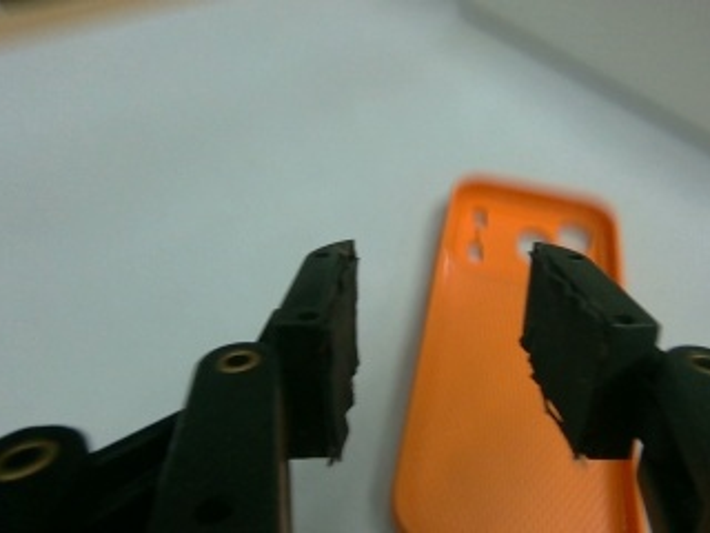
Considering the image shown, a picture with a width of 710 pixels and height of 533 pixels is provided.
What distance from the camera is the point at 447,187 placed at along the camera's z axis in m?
0.23

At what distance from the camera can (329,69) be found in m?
0.30

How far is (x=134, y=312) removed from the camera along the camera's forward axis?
0.19 m

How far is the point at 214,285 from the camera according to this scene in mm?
197

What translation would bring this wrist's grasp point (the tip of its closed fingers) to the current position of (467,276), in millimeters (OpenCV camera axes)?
(27, -3, 86)

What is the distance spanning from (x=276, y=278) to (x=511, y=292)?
0.10m

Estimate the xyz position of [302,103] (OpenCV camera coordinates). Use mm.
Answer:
(-29, -92, 275)

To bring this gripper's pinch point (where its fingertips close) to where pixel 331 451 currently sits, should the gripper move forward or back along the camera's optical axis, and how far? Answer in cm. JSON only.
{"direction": "back", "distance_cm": 2.9}

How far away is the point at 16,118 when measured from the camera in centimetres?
26.1

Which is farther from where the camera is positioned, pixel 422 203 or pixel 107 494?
pixel 422 203

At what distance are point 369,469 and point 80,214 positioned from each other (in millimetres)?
165

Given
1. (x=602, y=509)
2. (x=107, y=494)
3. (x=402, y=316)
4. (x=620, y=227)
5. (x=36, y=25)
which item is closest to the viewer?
(x=107, y=494)

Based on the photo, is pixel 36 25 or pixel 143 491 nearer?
pixel 143 491

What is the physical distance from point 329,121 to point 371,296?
11.7 centimetres

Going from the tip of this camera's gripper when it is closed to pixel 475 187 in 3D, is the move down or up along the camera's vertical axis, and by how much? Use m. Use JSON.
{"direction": "up", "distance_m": 0.045}

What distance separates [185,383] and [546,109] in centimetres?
24.2

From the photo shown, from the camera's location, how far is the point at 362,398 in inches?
6.61

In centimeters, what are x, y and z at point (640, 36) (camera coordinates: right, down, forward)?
(16.1, -13.0, 25.7)

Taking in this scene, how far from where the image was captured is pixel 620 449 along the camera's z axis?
76mm

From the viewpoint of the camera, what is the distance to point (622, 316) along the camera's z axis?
0.237ft

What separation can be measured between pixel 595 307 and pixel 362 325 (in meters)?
0.12

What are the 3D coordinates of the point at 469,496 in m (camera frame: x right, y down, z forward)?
(0.036, 0.071, 0.146)

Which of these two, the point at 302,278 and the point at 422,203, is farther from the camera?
the point at 422,203

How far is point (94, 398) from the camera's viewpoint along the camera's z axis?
0.17 metres

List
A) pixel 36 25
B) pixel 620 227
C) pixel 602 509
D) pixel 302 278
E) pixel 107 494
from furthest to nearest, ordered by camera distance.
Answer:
pixel 36 25
pixel 620 227
pixel 602 509
pixel 302 278
pixel 107 494

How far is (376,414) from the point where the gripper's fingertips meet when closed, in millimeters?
69
